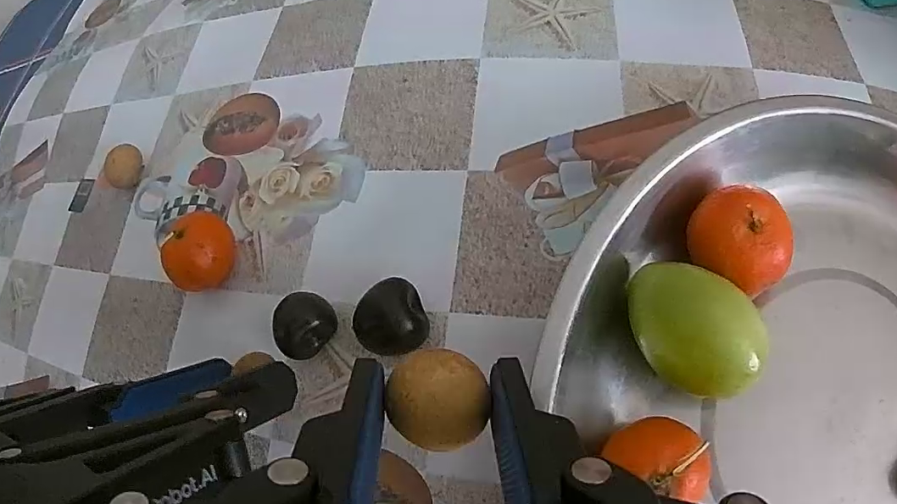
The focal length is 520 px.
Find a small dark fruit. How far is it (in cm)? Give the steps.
Pixel: (388, 318)
Endpoints: (353, 331), (422, 305)
Size in the image = √((422 - 353)² + (331 - 305)²) = 74 px
True size ≈ 2.8 cm
Distance = focal length × true size / size in the image = 520 × 2.8 / 74 = 19.7 cm
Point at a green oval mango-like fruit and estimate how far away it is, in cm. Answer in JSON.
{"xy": [699, 333], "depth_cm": 14.2}
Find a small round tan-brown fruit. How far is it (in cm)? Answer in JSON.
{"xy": [435, 390], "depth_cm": 11.4}
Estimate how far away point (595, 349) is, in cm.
16.5
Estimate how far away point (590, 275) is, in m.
0.159
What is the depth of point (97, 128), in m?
0.318
